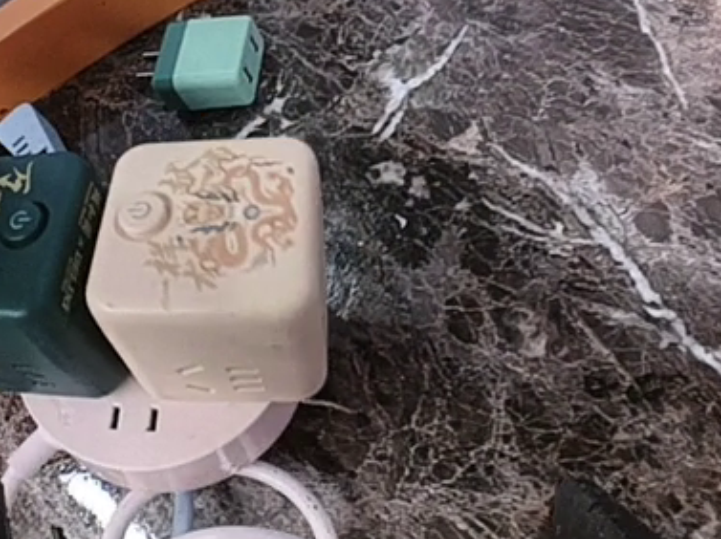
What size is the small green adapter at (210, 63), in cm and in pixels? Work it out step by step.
True span ≈ 4.9 cm
Edge pixels: (157, 63), (261, 63)
Span in the image = 261 - 157 = 104 px
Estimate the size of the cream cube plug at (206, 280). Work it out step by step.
True span ≈ 7.1 cm
Edge pixels: (206, 142), (206, 400)
Span in the image = 400 - 142 = 258 px
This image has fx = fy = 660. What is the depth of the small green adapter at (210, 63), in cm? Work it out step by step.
Depth = focal length × true span / span in the image = 660 × 4.9 / 104 = 31.1 cm
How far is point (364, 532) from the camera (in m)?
0.213
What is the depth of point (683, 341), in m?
0.206
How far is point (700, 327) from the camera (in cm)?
20.5
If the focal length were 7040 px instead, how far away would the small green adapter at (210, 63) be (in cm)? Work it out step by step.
Depth = focal length × true span / span in the image = 7040 × 4.9 / 104 = 331.7 cm
